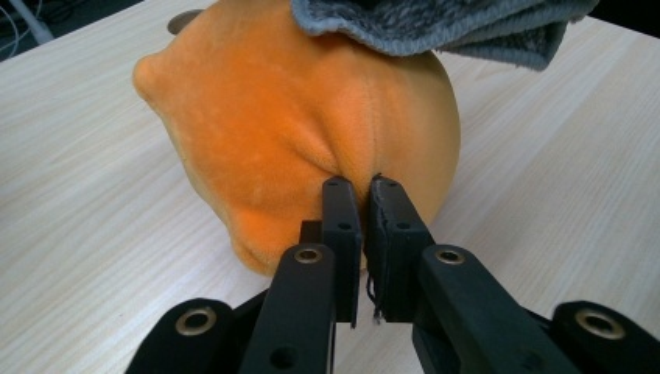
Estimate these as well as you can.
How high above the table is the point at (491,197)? 0.0 cm.
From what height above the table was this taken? 17.7 cm.
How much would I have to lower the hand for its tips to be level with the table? 8.0 cm.
